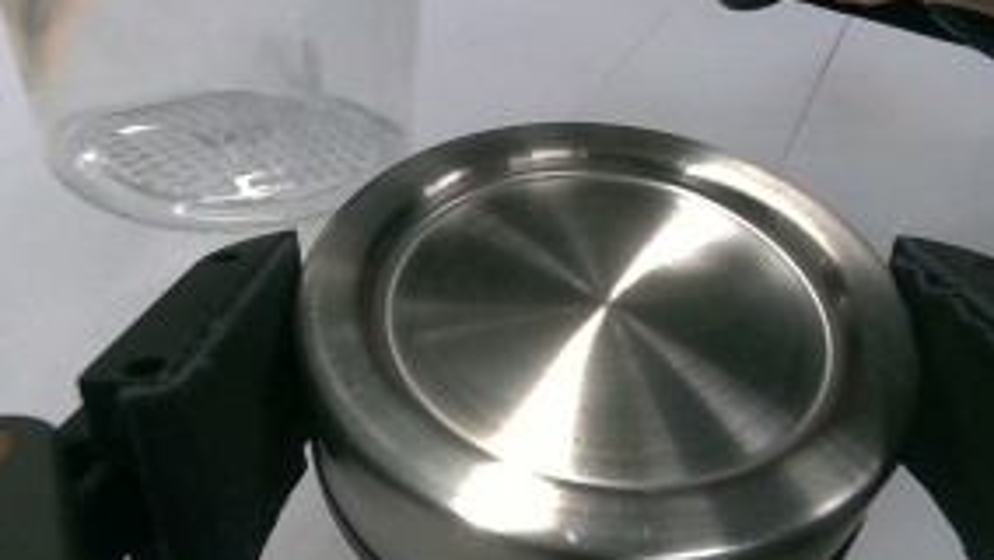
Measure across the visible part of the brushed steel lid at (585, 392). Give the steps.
Actual size ≈ 7.0 cm
Opposite edges: (313, 392), (911, 392)
Apparent size = 911 − 313 = 598 px
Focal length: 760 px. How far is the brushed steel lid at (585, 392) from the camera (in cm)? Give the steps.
Distance from the camera = focal length × actual size ÷ apparent size = 760 × 7.0 ÷ 598 = 8.9 cm
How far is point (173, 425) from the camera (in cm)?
7.2
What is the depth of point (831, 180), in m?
0.338
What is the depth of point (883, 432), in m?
0.086
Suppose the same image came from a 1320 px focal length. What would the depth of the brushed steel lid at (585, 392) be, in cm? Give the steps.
Distance from the camera = focal length × actual size ÷ apparent size = 1320 × 7.0 ÷ 598 = 15.5 cm
